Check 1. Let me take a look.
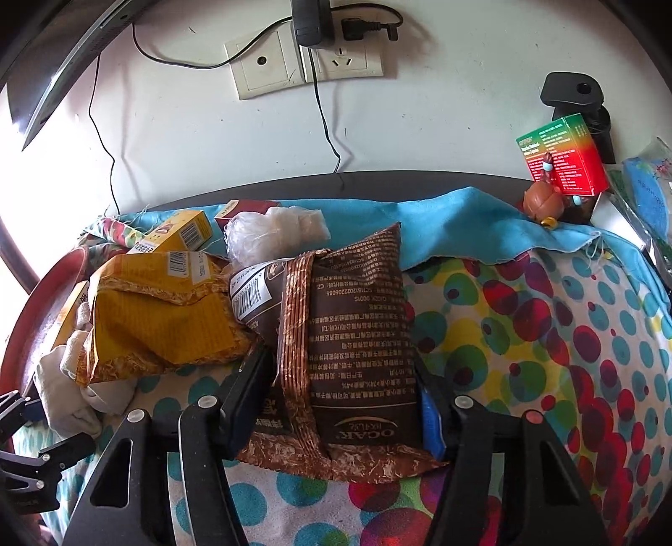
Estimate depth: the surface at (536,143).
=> The image puts the surface at (536,143) at a depth of 7.0 inches.
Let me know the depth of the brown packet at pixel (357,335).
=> Seen from the camera, the brown packet at pixel (357,335) lies at a depth of 3.6 inches.
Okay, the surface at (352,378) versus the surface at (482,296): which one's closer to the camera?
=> Out of the surface at (352,378) and the surface at (482,296), closest to the camera is the surface at (352,378).
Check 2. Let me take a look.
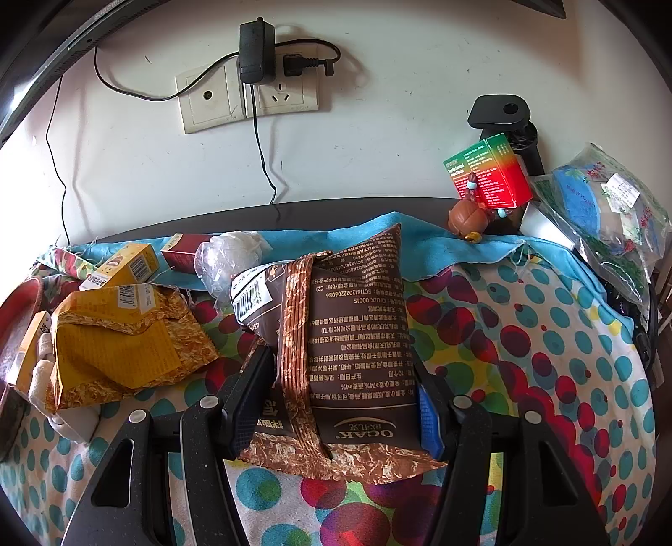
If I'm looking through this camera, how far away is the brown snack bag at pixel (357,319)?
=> The range from the camera to the brown snack bag at pixel (357,319) is 3.7 inches.
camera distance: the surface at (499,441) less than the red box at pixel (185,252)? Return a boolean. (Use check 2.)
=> True
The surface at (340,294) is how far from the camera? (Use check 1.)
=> Looking through the camera, the surface at (340,294) is about 3.9 inches away.
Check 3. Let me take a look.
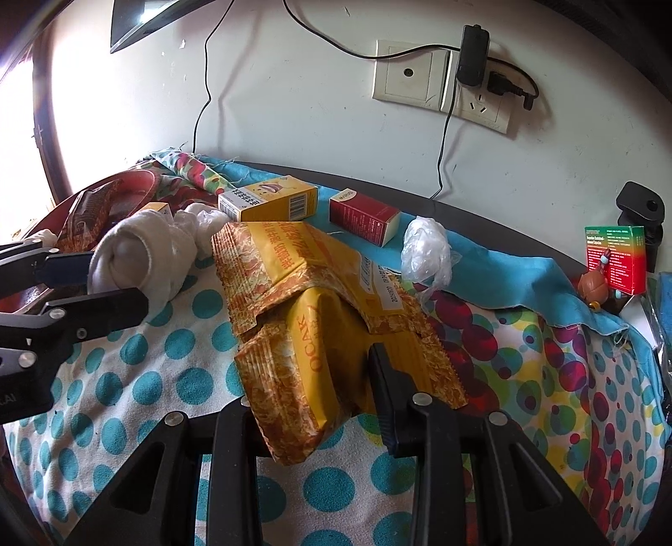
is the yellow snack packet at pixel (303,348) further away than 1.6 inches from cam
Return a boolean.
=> True
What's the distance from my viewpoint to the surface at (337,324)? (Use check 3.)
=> Looking through the camera, the surface at (337,324) is about 3.4 inches away.
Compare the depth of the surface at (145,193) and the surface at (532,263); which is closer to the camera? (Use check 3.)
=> In the comparison between the surface at (145,193) and the surface at (532,263), the closer to the camera is the surface at (532,263).
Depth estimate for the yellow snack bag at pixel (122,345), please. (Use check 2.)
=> The distance between the lens and the yellow snack bag at pixel (122,345) is 4.9 inches.
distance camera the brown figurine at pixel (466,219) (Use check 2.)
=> The distance from the camera to the brown figurine at pixel (466,219) is 8.9 inches.
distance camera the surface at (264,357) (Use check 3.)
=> The z-distance from the camera to the surface at (264,357) is 3.0 inches.
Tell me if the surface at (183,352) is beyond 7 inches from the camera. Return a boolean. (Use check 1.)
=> False
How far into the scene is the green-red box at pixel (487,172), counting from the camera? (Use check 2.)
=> The distance from the camera to the green-red box at pixel (487,172) is 8.3 inches.
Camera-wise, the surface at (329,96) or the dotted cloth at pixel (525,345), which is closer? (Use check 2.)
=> Checking the surface at (329,96) against the dotted cloth at pixel (525,345), the one with less depth is the dotted cloth at pixel (525,345).
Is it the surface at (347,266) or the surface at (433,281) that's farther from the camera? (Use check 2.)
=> Comparing the surface at (433,281) and the surface at (347,266), the more distant object is the surface at (433,281).
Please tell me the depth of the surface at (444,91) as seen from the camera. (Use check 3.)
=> The surface at (444,91) sits 8.4 inches from the camera.
